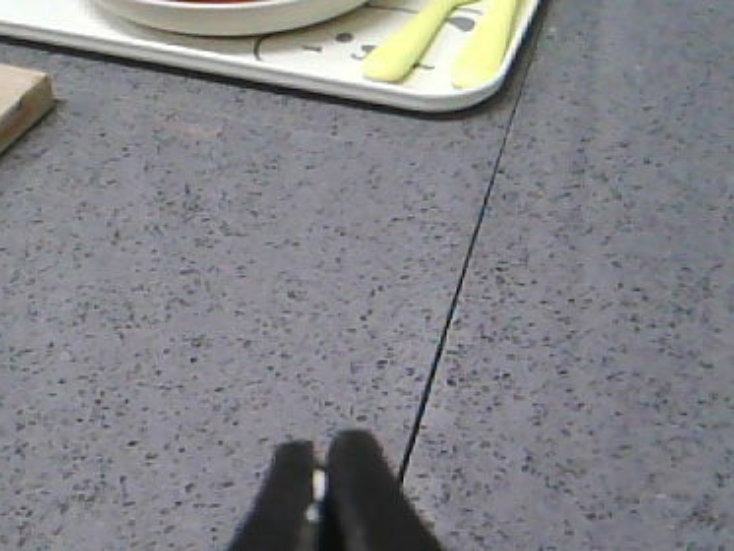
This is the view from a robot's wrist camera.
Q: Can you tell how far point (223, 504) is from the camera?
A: 0.283 m, roughly.
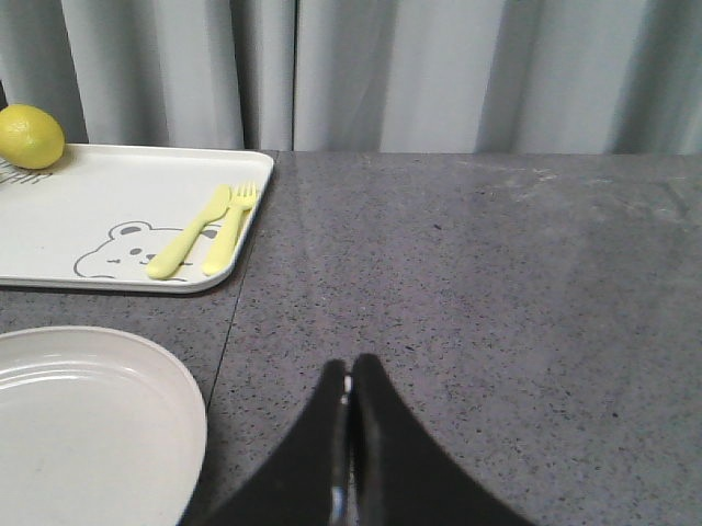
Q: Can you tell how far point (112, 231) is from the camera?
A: 0.485 m, roughly.
